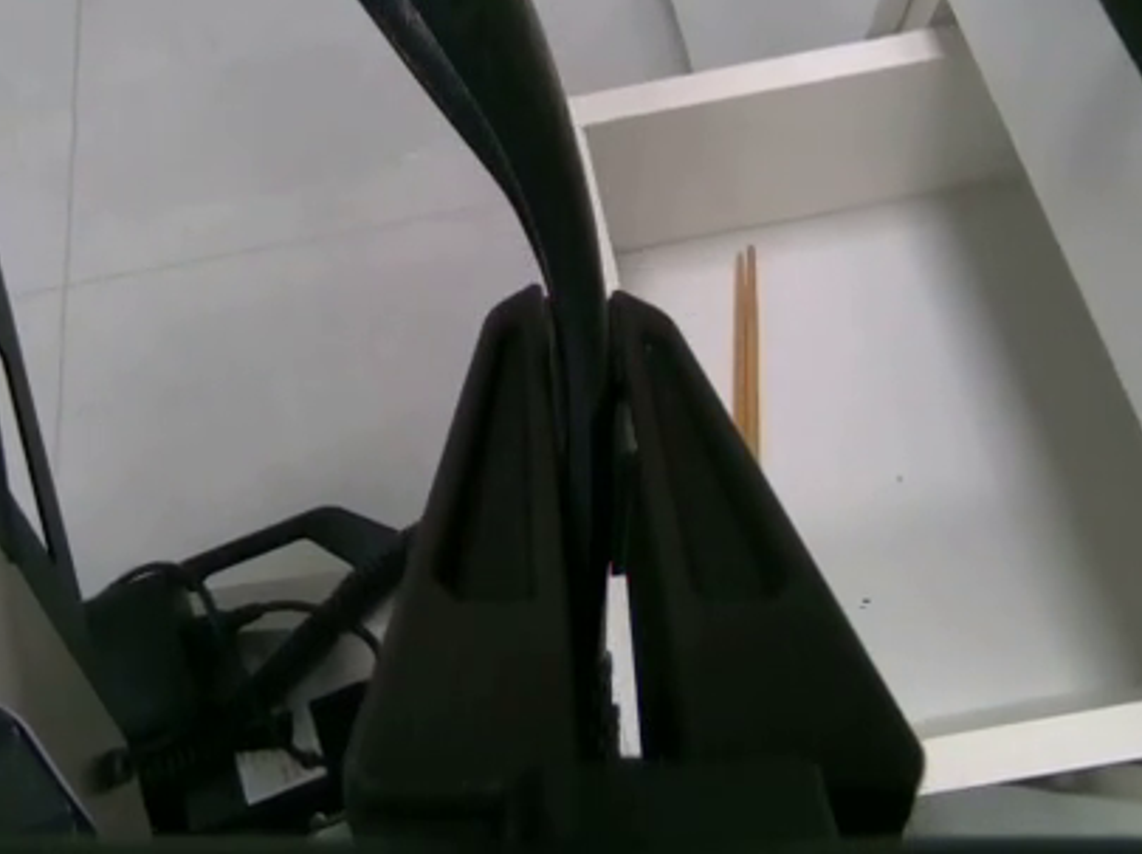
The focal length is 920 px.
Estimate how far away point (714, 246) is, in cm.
53.9
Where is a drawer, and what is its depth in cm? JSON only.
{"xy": [960, 469], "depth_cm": 47.2}
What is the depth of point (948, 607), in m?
0.448
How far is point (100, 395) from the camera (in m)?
1.003
